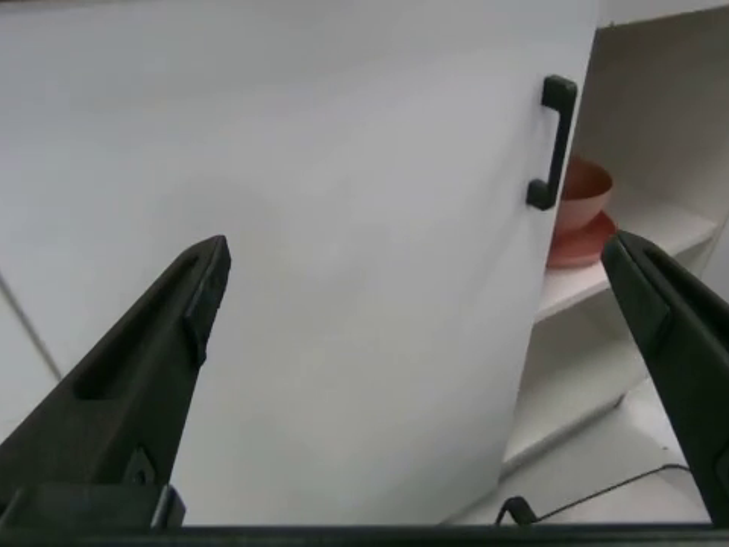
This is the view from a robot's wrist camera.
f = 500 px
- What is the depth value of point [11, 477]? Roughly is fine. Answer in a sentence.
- The distance between the camera and point [11, 477] comes out to 7 centimeters.
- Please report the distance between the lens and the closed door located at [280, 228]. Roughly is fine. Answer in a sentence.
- The estimated depth of the closed door located at [280, 228] from the camera is 28 centimeters.
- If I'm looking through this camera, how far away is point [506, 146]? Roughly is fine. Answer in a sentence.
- Point [506, 146] has a depth from the camera of 34 centimeters.
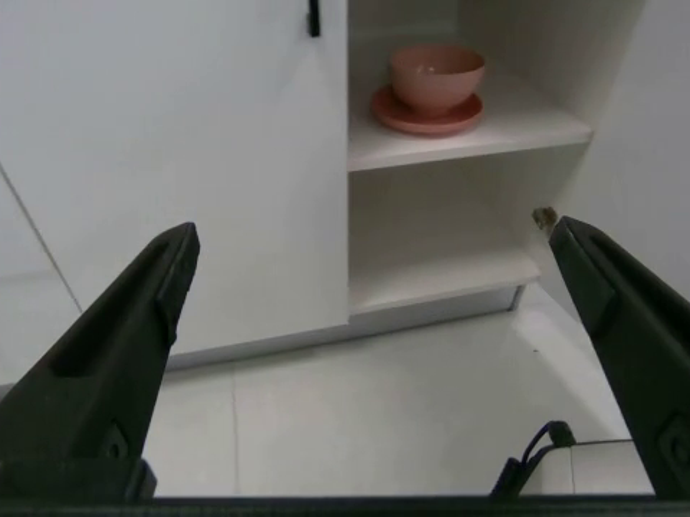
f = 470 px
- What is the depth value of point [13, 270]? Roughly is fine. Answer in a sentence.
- The distance between the camera and point [13, 270] comes out to 58 centimeters.
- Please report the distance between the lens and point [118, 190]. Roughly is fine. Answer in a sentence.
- The estimated depth of point [118, 190] from the camera is 54 centimeters.
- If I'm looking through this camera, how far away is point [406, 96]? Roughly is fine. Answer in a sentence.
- Point [406, 96] has a depth from the camera of 68 centimeters.
